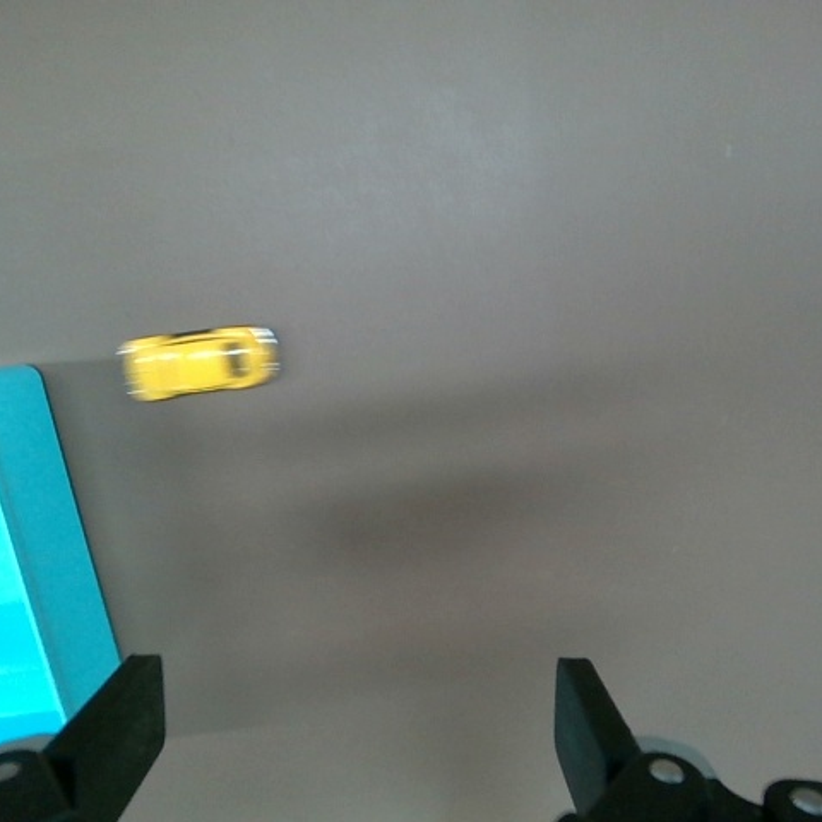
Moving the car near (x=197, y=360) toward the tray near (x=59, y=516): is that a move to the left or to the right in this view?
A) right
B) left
B) left
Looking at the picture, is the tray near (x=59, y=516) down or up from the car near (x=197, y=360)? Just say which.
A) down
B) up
A) down
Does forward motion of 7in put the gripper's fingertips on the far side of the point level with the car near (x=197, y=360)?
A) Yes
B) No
B) No
